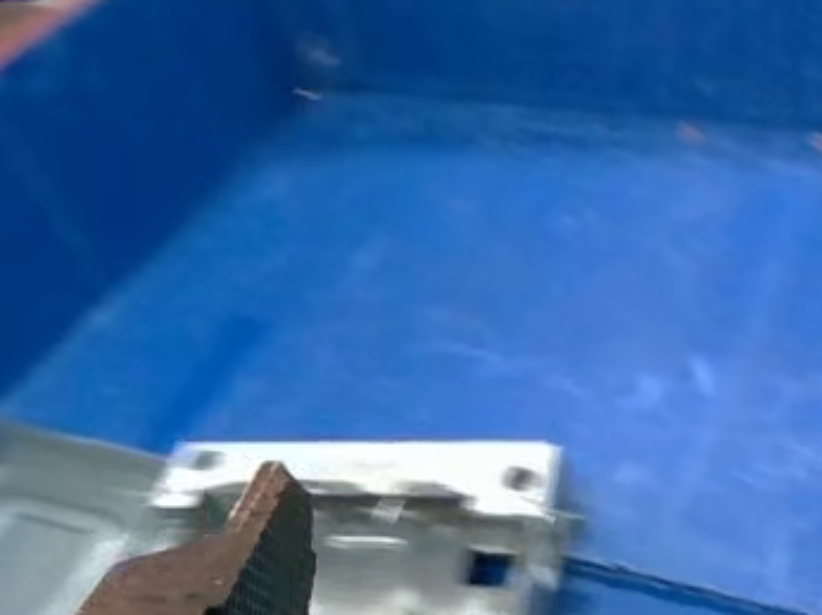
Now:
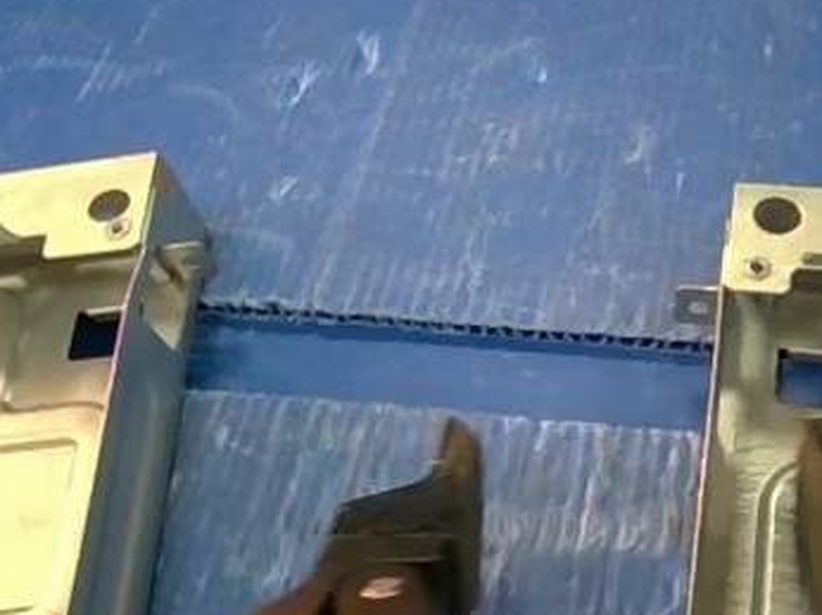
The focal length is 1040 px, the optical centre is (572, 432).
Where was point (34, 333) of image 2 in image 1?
[438, 560]
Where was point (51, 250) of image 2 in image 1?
[478, 507]
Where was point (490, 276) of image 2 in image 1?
[794, 571]
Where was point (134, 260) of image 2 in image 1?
[531, 521]
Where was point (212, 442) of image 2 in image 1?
out of view
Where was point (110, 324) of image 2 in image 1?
[498, 562]
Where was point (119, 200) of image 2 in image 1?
[527, 476]
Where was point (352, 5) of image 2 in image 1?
[691, 334]
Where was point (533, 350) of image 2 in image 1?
out of view
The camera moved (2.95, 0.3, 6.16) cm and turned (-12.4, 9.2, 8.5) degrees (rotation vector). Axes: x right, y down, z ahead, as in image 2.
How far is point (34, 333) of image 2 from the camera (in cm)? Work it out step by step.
Same point in image 1: (438, 560)
Lens distortion: small
Without the rotation = (438, 560) rotated by (12.4, -9.2, -8.5) degrees = (269, 367)
Disparity in x = 269 − 34 = 235 px
Pixels from centre = 269 − 572 = -303 px
Depth = (focal length × move right − pixels from centre × move ahead) / disparity = (1040 × 2.95 − (-303) × 6.16) / 235 = (3068 − (-1866.48)) / 235 = 4934.48 / 235 = 21.0 cm
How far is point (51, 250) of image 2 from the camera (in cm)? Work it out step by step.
Same point in image 1: (478, 507)
Lens distortion: small
Without the rotation = (478, 507) rotated by (12.4, -9.2, -8.5) degrees = (300, 306)
Disparity in x = 300 − 51 = 249 px
Pixels from centre = 300 − 572 = -272 px
Depth = (focal length × move right − pixels from centre × move ahead) / disparity = (1040 × 2.95 − (-272) × 6.16) / 249 = (3068 − (-1675.52)) / 249 = 4743.52 / 249 = 19.1 cm
